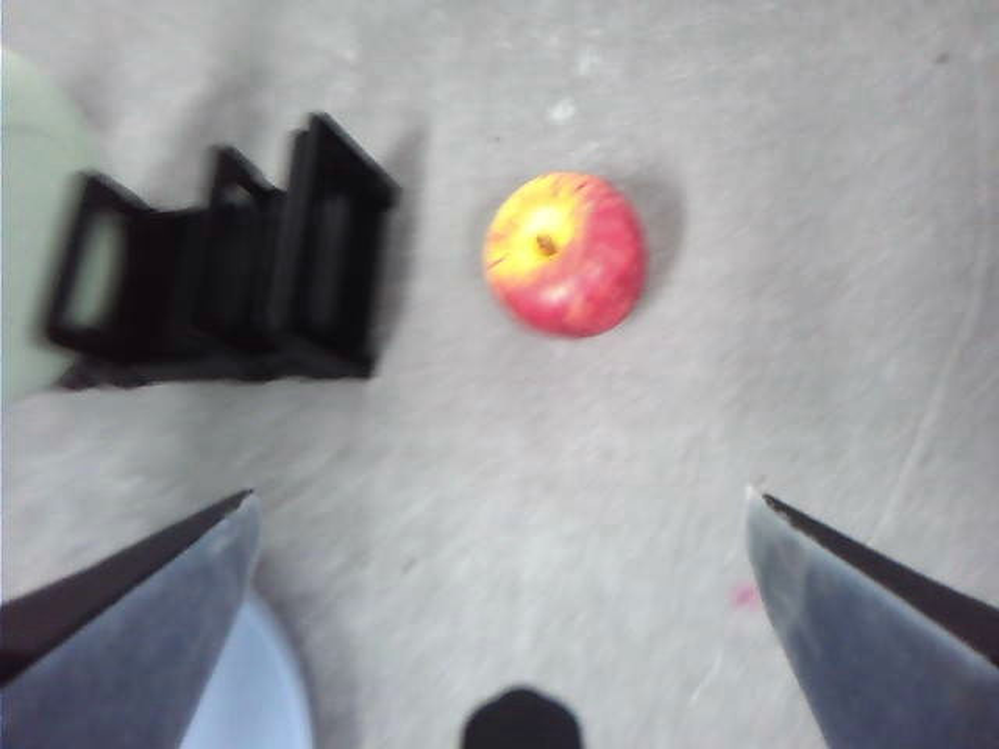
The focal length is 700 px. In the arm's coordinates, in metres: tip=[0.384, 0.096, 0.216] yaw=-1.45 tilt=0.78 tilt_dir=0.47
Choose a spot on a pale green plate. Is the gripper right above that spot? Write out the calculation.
Pale green plate: pixel (24, 234)
Spot straight below the gripper: (653, 580)
Gap right in the picture ≈ -0.310 m
Gap up in the picture ≈ 0.174 m
Picture right, in the arm's axes = (cos(yaw), sin(yaw)) = (cos(-1.45), sin(-1.45)) = (0.121, -0.993)
Picture up, in the arm's axes = (-sin(yaw), cos(yaw)) = (0.993, 0.121)
Move = gap right × picture right + gap up × picture up = -0.310 × (0.121, -0.993) + 0.174 × (0.993, 0.121) = (0.135, 0.329) m
Goal = tip + move = (0.384, 0.096) + (0.135, 0.329) = (0.519, 0.425) m
Length of the move = √(0.135² + 0.329²) = 0.356 m
Lined up (within 0.02 m)? 0.356 ≥ 0.02, so no
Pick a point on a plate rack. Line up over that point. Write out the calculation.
Plate rack: pixel (234, 266)
Spot straight below the gripper: (653, 580)
Gap right in the picture ≈ -0.223 m
Gap up in the picture ≈ 0.173 m
Picture right, in the arm's axes = (cos(yaw), sin(yaw)) = (cos(-1.45), sin(-1.45)) = (0.121, -0.993)
Picture up, in the arm's axes = (-sin(yaw), cos(yaw)) = (0.993, 0.121)
Move = gap right × picture right + gap up × picture up = -0.223 × (0.121, -0.993) + 0.173 × (0.993, 0.121) = (0.145, 0.242) m
Goal = tip + move = (0.384, 0.096) + (0.145, 0.242) = (0.529, 0.338) m
Length of the move = √(0.145² + 0.242²) = 0.282 m
Lined up to begin with (within 0.02 m)? 0.282 ≥ 0.02, so no
